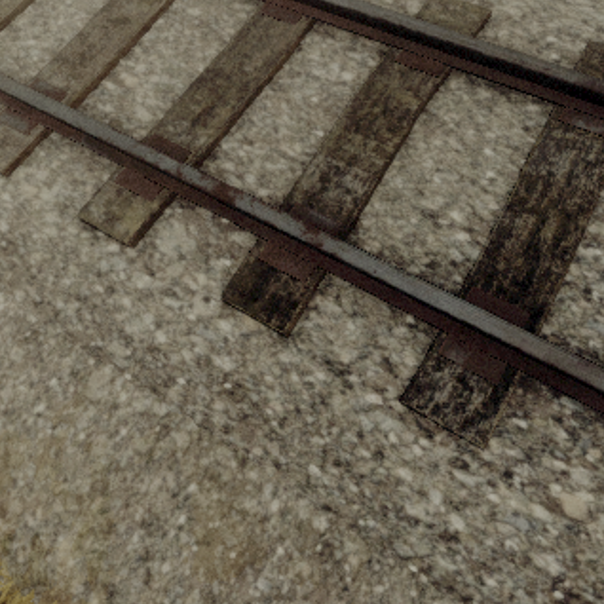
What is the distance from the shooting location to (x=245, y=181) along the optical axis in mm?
3593

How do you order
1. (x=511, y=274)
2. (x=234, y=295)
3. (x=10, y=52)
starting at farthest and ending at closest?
(x=10, y=52) > (x=234, y=295) > (x=511, y=274)

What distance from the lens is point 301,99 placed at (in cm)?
374

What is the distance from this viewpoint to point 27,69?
14.0 ft

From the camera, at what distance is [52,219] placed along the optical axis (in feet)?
12.3

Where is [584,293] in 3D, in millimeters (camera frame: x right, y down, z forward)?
(1423, -52, 2983)

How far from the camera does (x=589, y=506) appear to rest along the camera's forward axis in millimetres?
2693

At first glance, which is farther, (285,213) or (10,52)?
(10,52)

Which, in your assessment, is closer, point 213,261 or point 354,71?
point 213,261

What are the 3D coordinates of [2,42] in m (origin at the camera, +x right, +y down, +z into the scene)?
(-2.20, -1.93, 4.43)

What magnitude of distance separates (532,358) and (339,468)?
103cm

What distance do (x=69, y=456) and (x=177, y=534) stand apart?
28.1 inches

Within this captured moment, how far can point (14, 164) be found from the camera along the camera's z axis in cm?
392

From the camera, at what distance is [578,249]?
3060mm

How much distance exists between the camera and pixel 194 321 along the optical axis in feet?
11.0

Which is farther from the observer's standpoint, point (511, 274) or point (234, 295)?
point (234, 295)

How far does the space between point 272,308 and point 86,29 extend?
103 inches

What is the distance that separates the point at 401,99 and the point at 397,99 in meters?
0.02

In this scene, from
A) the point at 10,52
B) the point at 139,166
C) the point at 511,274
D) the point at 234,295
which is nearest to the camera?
the point at 511,274

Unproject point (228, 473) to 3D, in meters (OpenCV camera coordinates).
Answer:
(-0.34, 0.80, 3.20)

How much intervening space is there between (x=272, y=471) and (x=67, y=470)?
1.06 m

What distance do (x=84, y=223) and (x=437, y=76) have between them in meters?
2.31

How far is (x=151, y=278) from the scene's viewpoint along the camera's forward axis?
11.5 ft
